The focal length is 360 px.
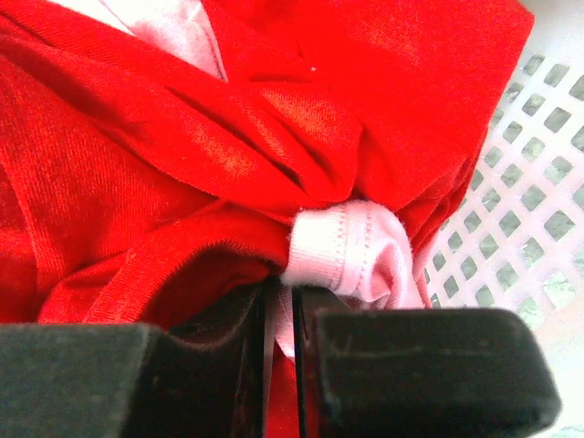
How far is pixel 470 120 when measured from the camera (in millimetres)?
110

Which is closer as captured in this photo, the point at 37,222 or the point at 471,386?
the point at 471,386

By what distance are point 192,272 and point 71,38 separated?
69 mm

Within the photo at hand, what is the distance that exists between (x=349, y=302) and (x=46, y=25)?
110 mm

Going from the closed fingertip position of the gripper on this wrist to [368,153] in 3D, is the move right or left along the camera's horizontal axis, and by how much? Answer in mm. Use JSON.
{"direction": "right", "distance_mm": 23}

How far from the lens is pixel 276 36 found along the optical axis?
0.102 m

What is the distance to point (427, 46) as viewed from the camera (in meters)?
0.102

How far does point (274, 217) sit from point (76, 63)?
6.5cm

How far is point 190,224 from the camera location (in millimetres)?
97

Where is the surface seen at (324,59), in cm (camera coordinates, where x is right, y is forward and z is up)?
(0.7, 10.5, 4.6)

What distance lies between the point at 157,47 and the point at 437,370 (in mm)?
100

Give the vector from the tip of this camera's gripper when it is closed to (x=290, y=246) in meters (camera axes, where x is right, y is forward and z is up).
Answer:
(0.001, -0.048, 0.008)

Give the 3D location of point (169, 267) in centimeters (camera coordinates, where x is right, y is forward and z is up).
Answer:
(-3.2, 8.8, -1.3)

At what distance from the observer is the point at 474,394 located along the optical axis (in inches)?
1.18

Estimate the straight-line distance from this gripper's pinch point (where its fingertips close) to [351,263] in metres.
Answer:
0.053

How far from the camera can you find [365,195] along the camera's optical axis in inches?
4.29

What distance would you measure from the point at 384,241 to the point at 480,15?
0.227 feet

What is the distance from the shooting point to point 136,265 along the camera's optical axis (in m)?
0.088

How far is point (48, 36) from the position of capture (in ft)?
0.303

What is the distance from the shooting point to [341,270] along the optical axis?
0.100 m

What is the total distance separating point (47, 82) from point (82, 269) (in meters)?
0.051

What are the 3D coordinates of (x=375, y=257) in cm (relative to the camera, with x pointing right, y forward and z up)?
(2.1, 10.0, -1.2)
